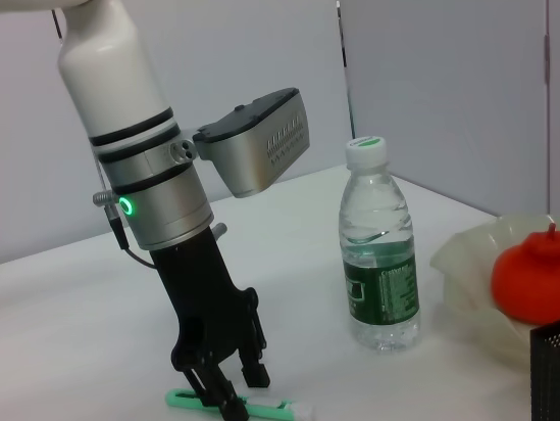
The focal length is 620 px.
From the image, the width of the bottle at (x=375, y=228) is estimated at 57 millimetres.
Judging from the image, the bottle at (x=375, y=228) is about 179 millimetres long.
